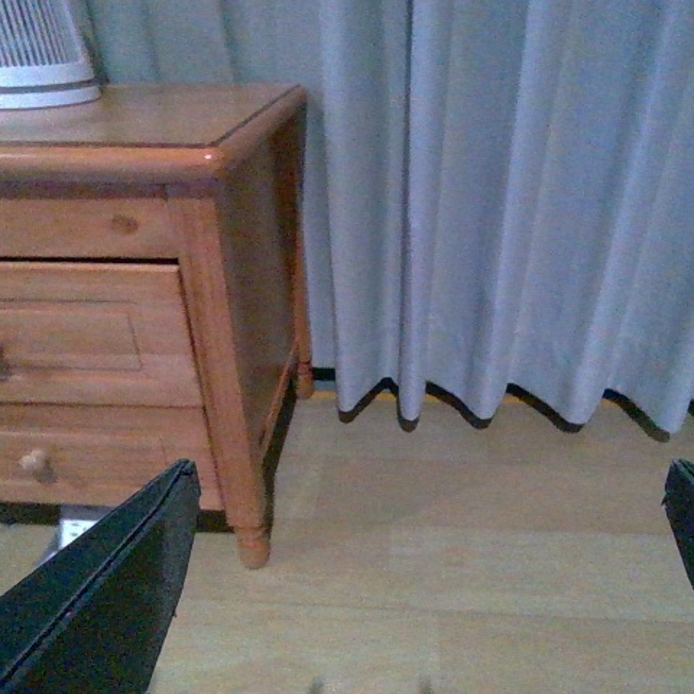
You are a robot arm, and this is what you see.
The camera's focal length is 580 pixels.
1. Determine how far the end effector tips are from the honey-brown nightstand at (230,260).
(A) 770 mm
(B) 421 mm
B
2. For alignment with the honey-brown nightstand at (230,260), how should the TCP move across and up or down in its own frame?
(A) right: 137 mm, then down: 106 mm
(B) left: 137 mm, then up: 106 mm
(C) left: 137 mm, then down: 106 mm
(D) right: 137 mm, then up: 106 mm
C
